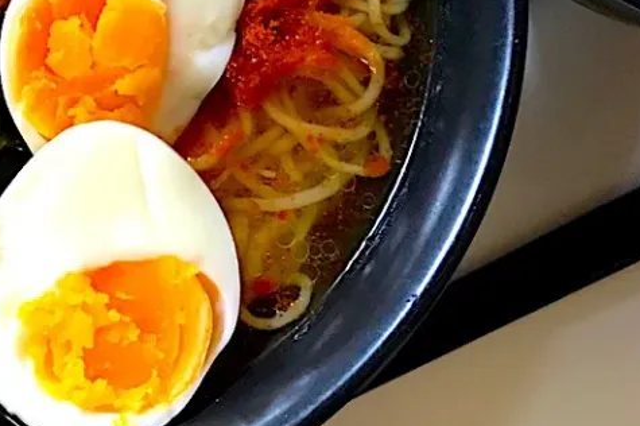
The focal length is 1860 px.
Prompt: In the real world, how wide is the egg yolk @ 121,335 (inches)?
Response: 1.3 inches

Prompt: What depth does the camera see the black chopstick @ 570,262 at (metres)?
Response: 0.347 metres

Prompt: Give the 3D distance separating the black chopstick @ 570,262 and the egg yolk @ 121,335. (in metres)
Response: 0.091 metres

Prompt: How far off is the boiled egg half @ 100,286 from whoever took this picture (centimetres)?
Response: 31.3 centimetres

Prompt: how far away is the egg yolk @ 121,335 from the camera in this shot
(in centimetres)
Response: 31.1 centimetres

